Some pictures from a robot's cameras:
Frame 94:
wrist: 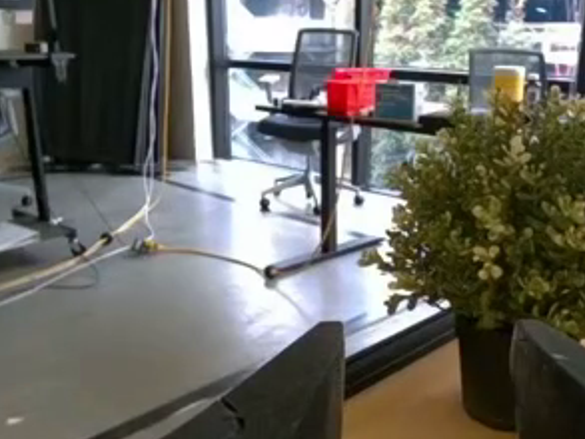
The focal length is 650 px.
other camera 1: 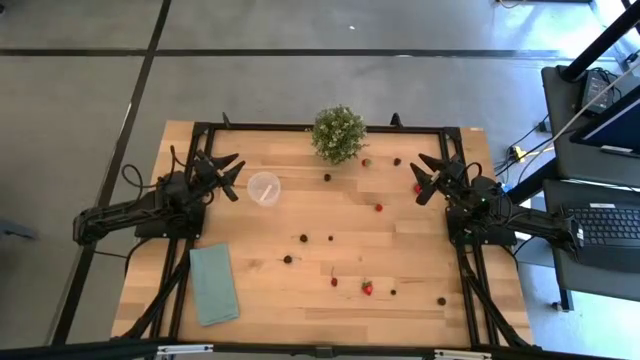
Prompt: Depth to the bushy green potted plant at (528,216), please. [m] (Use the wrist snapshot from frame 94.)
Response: Estimated at 0.34m.

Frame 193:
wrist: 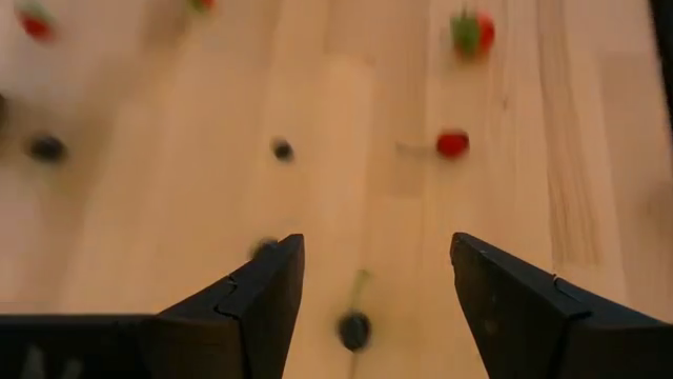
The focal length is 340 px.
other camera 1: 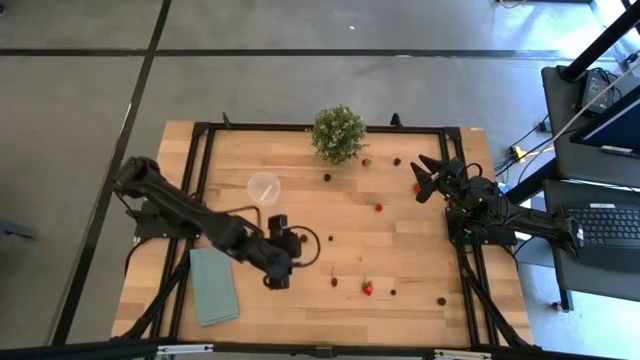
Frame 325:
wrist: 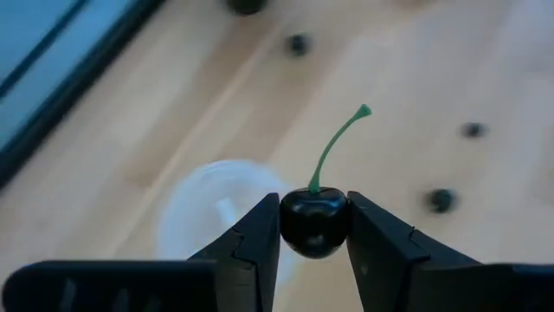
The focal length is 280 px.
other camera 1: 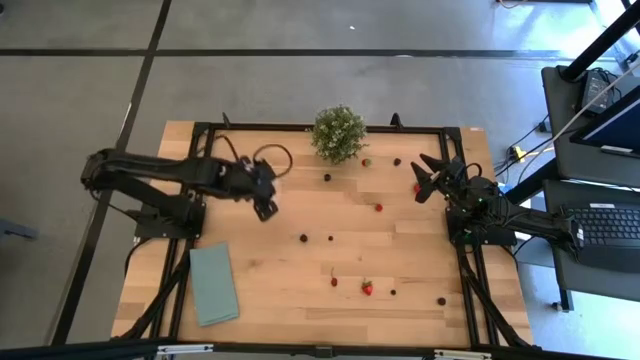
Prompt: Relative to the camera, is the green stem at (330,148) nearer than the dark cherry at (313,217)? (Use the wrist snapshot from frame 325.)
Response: Nope

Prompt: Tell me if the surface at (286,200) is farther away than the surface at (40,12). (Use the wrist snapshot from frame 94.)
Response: Yep

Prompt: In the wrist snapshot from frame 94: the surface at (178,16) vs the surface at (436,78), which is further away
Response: The surface at (178,16).

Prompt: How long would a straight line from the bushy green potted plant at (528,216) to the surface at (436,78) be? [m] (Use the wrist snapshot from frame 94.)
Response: I'd say 3.45m.

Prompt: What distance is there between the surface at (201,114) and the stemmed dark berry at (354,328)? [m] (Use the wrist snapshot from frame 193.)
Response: It comes to 0.23m.

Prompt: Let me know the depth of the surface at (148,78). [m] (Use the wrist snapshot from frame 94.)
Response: Depth: 3.95m.

